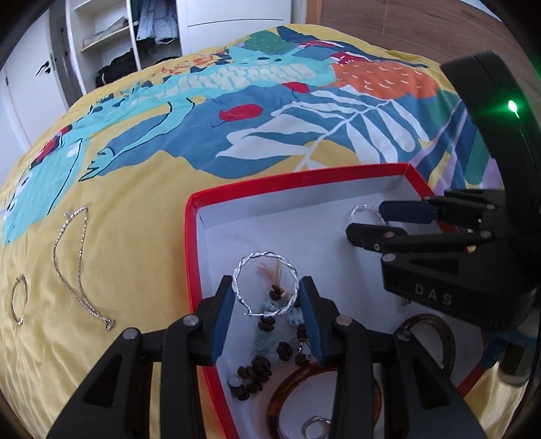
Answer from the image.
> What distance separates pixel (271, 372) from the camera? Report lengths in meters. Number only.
0.101
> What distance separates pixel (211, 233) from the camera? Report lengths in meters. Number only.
0.154
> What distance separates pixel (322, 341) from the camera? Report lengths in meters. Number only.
0.070
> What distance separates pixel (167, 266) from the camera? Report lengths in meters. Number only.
0.137
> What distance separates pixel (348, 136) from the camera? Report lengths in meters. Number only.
0.224
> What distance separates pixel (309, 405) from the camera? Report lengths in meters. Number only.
0.090
